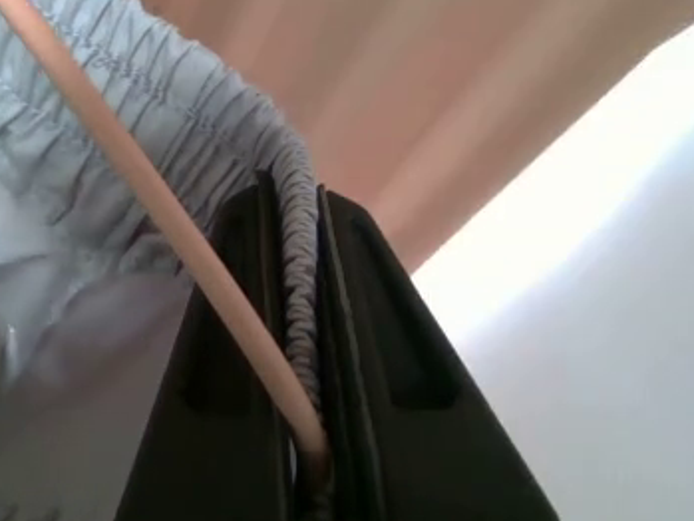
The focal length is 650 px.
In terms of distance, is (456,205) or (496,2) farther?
(456,205)

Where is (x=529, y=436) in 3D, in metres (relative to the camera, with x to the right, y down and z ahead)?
(0.266, 0.260, 1.015)

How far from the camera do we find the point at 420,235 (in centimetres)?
125.2

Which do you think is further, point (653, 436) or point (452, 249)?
point (452, 249)

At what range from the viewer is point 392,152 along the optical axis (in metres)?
1.060

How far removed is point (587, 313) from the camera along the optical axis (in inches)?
38.73

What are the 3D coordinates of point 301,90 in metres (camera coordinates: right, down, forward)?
(-0.067, -0.244, 0.918)

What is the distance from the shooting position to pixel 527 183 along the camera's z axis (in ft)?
3.630

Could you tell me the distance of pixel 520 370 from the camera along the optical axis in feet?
3.477

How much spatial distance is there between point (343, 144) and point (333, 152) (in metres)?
0.022

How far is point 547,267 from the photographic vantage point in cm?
105.4

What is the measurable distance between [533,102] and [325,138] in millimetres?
312

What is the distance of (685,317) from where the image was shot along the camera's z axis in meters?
0.879

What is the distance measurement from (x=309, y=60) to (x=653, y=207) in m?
0.506

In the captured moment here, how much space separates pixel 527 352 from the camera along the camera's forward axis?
41.37 inches

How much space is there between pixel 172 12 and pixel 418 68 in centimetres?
35.9

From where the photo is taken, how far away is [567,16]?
87.9 centimetres

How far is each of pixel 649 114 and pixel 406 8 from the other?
379mm

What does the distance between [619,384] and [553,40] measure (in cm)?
47.0

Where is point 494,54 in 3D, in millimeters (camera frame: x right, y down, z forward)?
(199, -285, 919)
